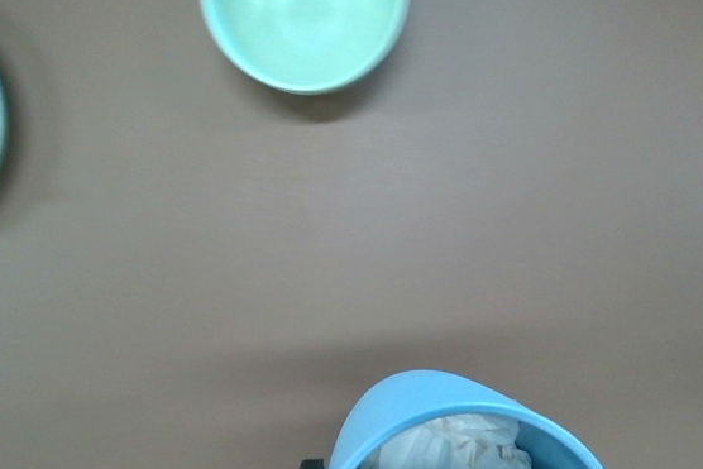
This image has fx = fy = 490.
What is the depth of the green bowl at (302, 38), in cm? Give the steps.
Actual size ~ 11.9 cm
Edge pixels: (216, 44), (393, 44)
Size in the image = 393 - 216 = 177 px
Depth = focal length * actual size / size in the image = 490 * 11.9 / 177 = 32.9 cm
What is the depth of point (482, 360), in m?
0.405
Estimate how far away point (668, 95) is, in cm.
38.5
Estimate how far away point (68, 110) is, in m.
0.381
